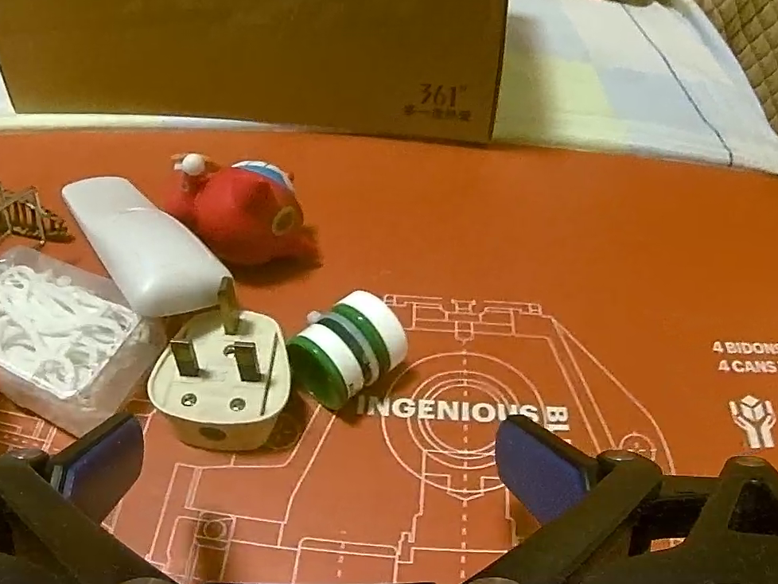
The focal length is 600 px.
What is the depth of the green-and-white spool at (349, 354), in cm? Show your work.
True size ≈ 3.0 cm
Endpoints: (318, 313), (371, 384)
Apparent size = sqrt((371 - 318)^2 + (384 - 313)^2) = 89 px
Distance = focal length * true size / apparent size = 600 * 3.0 / 89 = 20.2 cm
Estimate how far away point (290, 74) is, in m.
0.32
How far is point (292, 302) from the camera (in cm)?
24.9
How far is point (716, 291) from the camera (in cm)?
23.9
